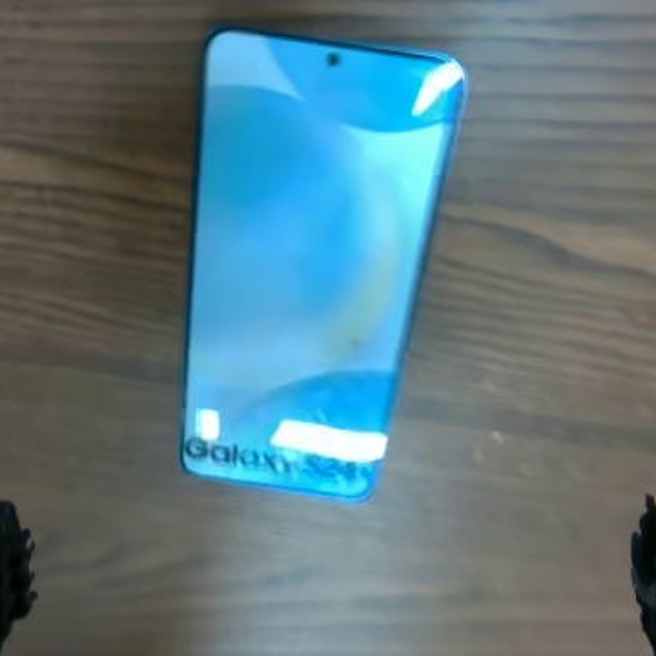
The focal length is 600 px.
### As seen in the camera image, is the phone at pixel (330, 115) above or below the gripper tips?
Above.

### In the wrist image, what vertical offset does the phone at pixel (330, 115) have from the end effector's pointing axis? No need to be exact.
0.05 meters up.

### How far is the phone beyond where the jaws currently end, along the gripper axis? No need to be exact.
0.11 meters.

